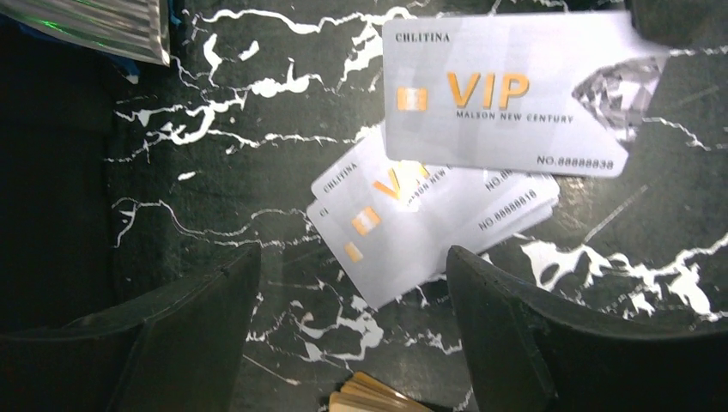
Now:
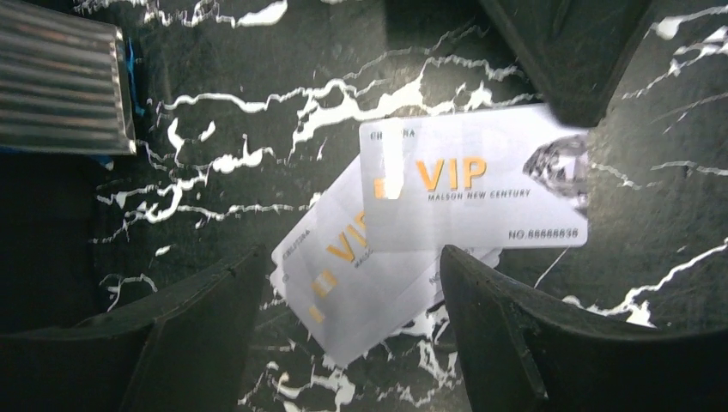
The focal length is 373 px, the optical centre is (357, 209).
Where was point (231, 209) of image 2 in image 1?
[267, 136]
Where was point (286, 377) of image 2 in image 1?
[310, 316]
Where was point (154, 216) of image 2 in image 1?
[181, 138]
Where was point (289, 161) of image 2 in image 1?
[338, 91]
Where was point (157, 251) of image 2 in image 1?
[180, 176]
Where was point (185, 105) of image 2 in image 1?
[226, 20]
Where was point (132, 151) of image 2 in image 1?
[164, 61]
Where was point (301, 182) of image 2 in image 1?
[349, 114]
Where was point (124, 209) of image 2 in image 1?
[146, 128]
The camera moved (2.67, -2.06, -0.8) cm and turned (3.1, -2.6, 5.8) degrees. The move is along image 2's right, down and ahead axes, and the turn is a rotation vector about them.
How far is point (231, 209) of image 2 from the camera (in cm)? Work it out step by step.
Match in image 1: (267, 136)
Lens distortion: small
Corrected for the turn = (267, 136) rotated by (-3.1, 2.6, -5.8) degrees = (280, 166)
Disparity in x = 280 - 231 = 49 px
Pixels from centre = 280 - 357 = -77 px
Depth = (focal length * move right - pixels from centre * move ahead) / disparity = (373 * 2.67 - (-77) * (-0.8)) / 49 = (995.91 - 61.6) / 49 = 934.31 / 49 = 19.1 cm
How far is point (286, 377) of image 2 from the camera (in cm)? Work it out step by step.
Match in image 1: (310, 316)
Lens distortion: small
Corrected for the turn = (310, 316) rotated by (-3.1, 2.6, -5.8) degrees = (339, 341)
Disparity in x = 339 - 286 = 53 px
Pixels from centre = 339 - 357 = -18 px
Depth = (focal length * move right - pixels from centre * move ahead) / disparity = (373 * 2.67 - (-18) * (-0.8)) / 53 = (995.91 - 14.4) / 53 = 981.51 / 53 = 18.5 cm
